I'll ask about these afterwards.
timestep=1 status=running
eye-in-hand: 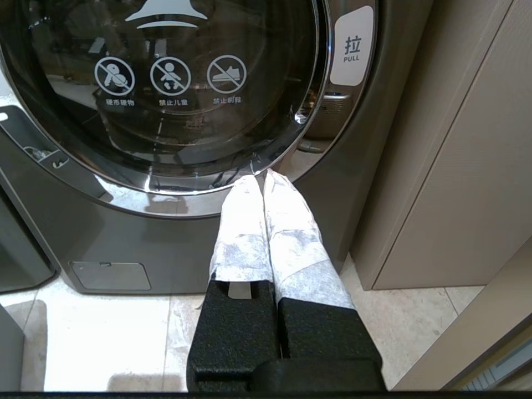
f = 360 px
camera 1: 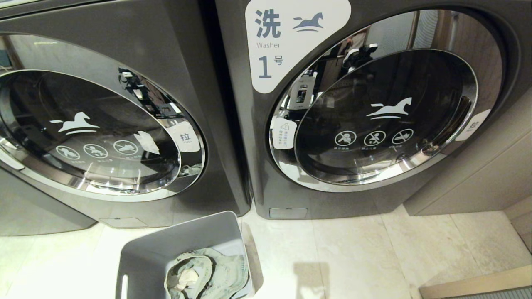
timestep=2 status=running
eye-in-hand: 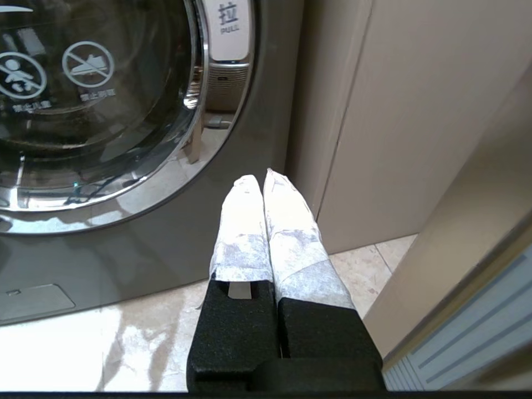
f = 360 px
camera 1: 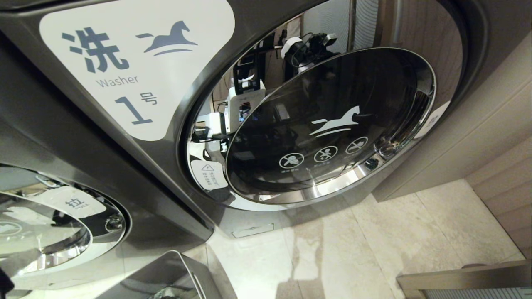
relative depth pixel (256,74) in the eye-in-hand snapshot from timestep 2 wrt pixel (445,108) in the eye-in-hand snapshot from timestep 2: -14 cm
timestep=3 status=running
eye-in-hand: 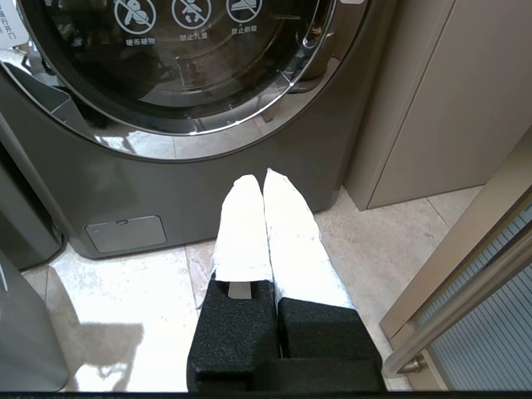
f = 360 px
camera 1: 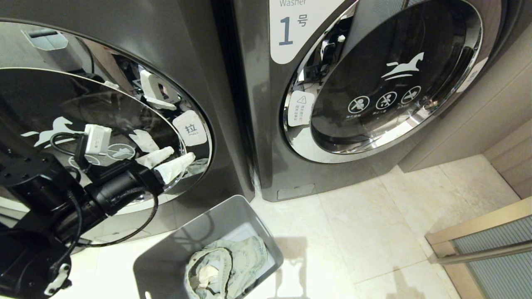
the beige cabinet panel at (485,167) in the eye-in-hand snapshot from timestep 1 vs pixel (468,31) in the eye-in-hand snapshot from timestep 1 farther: the beige cabinet panel at (485,167) in the eye-in-hand snapshot from timestep 1
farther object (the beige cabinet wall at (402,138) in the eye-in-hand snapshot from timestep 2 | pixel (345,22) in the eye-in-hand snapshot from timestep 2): the beige cabinet wall at (402,138) in the eye-in-hand snapshot from timestep 2
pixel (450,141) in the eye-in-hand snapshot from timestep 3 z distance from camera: 87 cm
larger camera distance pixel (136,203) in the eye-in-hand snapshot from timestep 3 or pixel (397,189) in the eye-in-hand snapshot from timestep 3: pixel (397,189) in the eye-in-hand snapshot from timestep 3
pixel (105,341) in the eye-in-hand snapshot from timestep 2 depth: 74 cm
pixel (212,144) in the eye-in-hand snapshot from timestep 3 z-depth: 65 cm
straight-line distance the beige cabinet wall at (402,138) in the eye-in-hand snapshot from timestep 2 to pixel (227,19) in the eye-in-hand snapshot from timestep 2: 37 cm
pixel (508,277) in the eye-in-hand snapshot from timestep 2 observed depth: 21 cm
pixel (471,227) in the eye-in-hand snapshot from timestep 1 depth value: 76 cm
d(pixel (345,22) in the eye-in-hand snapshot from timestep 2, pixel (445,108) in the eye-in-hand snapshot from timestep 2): 25 cm
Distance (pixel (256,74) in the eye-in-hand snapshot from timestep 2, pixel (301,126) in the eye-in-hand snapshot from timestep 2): 18 cm
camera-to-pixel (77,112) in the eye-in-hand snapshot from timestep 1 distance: 50 cm
